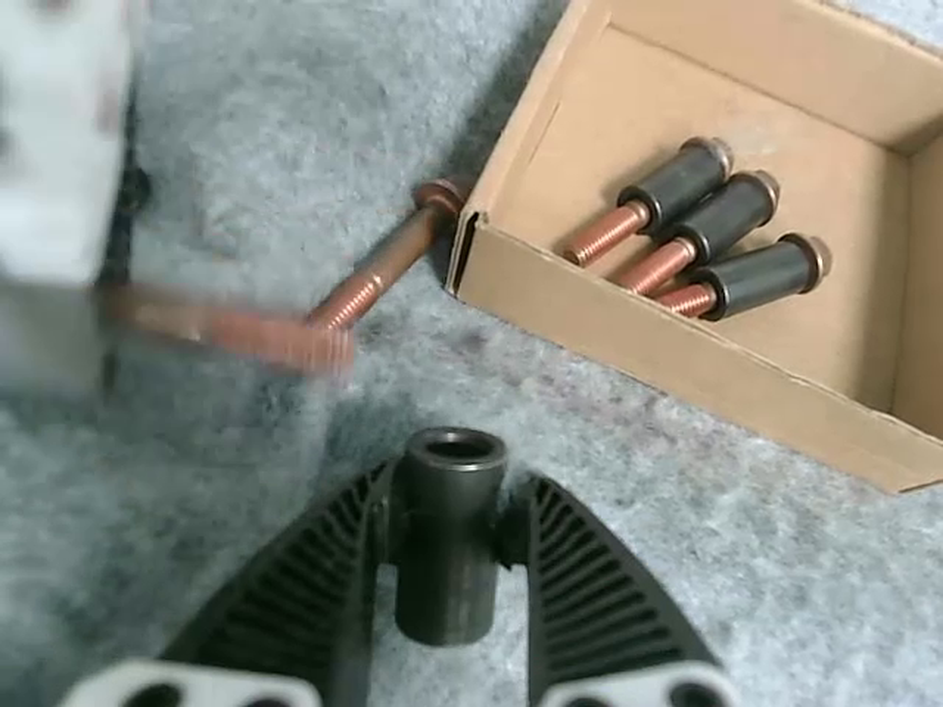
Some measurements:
the dark sleeve at (445,547) longest visible dimension: 1.5 in
the dark sleeve at (445,547) vs the blurred held bolt at (223,332) closest: The dark sleeve
grip width for the dark sleeve at (445,547): 0.7 in
the cardboard box at (663,346) camera range: 7.2 in
